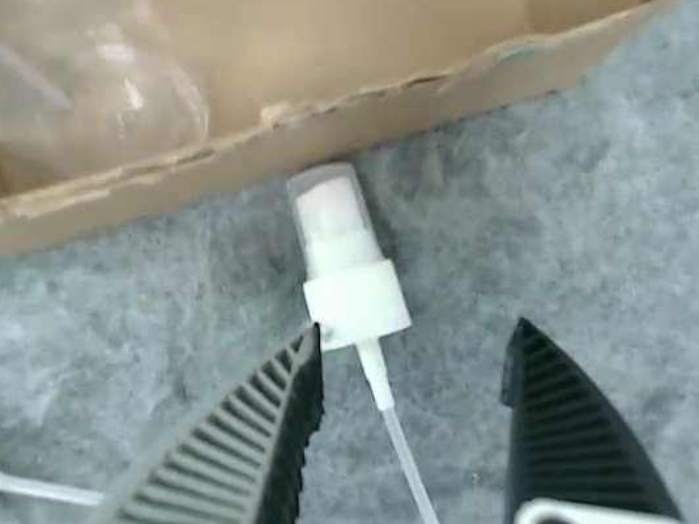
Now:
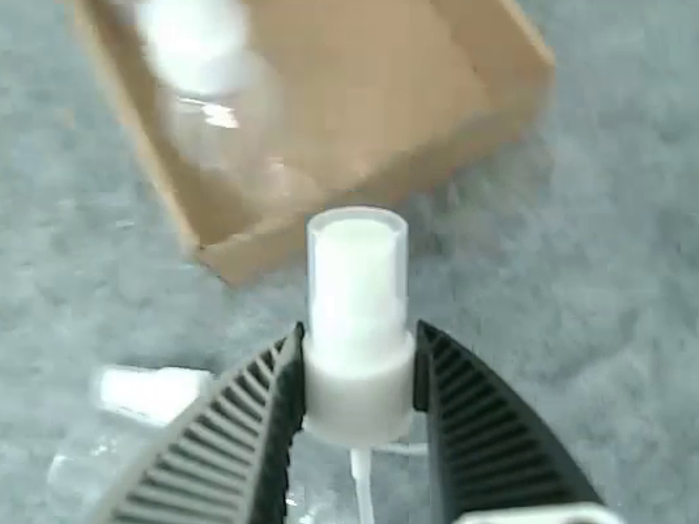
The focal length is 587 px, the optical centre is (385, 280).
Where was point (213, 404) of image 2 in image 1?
on the gripper
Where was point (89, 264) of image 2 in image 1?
out of view
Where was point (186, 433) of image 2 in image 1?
on the gripper
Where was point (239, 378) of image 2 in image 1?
on the gripper
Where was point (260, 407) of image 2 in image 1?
on the gripper
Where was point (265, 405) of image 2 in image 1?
on the gripper
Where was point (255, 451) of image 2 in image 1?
on the gripper
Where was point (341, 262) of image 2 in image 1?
moved
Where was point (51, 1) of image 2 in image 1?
out of view
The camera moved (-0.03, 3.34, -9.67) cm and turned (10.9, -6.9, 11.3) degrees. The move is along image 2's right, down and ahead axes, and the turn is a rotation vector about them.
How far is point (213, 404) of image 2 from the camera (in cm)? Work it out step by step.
Match in image 1: it moves with the camera, so can't triangulate
Depth by eye ~ 10.6 cm
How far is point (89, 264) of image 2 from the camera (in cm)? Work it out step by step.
Match in image 1: out of view, so can't triangulate
Depth by eye ~ 28.4 cm
